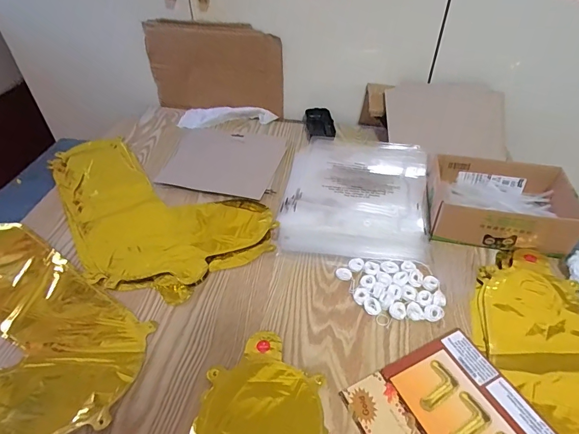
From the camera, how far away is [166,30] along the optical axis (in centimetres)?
75.0

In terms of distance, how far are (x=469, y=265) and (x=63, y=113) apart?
46.34 inches

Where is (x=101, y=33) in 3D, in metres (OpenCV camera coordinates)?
(-0.654, -0.640, 1.286)

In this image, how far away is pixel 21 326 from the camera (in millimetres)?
434

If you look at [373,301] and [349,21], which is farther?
[349,21]

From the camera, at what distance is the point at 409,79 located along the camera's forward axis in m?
0.740

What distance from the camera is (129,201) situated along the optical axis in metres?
0.605

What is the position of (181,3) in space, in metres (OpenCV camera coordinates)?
(-0.211, -0.417, 0.720)

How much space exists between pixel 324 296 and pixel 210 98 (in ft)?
1.875

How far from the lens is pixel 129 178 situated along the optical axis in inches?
25.87

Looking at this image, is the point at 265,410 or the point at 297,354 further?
the point at 297,354

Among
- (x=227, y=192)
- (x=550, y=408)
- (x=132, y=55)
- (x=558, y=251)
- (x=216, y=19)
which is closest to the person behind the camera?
(x=550, y=408)

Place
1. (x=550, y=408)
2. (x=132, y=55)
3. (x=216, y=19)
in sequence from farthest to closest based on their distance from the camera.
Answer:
(x=132, y=55)
(x=216, y=19)
(x=550, y=408)

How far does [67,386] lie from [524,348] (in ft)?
1.607

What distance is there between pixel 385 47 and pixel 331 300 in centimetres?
52.4

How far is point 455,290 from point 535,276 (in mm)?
104

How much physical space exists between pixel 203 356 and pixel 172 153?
42.9 cm

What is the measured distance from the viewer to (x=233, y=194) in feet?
2.088

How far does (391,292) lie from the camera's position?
1.520 feet

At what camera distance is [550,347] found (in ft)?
1.337

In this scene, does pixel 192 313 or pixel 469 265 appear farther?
pixel 469 265

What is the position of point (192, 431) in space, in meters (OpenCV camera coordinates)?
(-0.092, 0.204, 0.352)

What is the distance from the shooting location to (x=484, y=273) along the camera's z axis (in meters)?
0.490
